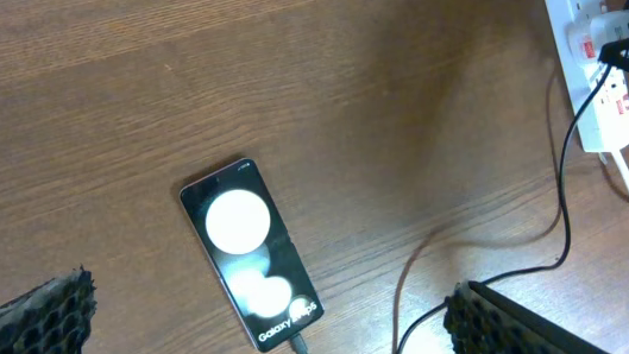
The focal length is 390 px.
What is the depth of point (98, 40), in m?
0.31
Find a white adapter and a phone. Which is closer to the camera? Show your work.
White adapter: at (589, 26), depth ≈ 39.9 cm
Phone: at (226, 201), depth ≈ 33.2 cm
Compare the depths: 33.2 < 39.9
Closer: phone
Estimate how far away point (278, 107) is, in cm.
35.5
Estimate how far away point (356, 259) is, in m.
0.37
